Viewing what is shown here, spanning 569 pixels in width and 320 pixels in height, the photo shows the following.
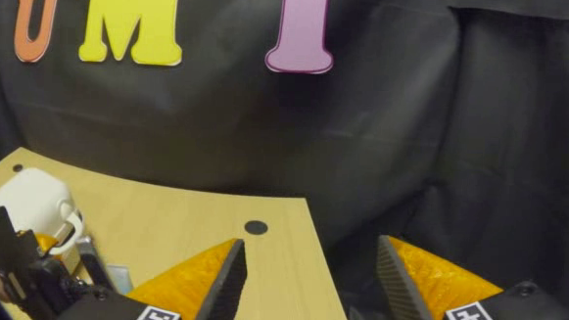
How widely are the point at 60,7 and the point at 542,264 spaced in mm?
1470

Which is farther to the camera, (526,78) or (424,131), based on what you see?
(424,131)

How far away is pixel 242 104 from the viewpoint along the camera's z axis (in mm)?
760

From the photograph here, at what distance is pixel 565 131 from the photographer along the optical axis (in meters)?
0.514

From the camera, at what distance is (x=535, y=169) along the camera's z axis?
0.604m

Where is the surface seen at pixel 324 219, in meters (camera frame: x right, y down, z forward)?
(0.117, 0.202, 0.936)

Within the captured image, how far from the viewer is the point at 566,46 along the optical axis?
1.519 feet

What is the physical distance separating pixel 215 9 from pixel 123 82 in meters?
0.311

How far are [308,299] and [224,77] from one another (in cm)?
57.6

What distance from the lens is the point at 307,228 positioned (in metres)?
0.773

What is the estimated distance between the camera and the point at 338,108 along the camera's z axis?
79.1 centimetres

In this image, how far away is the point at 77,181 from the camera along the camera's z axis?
784 millimetres

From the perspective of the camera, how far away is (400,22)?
71.5 cm

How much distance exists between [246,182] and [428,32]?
0.674m

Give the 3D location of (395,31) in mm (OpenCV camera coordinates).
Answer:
(281, -368, 724)

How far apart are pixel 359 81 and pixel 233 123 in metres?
0.338

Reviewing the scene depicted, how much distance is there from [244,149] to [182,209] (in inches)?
9.36

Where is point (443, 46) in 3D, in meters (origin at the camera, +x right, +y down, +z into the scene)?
(0.434, -0.347, 0.752)

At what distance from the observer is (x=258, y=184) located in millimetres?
863
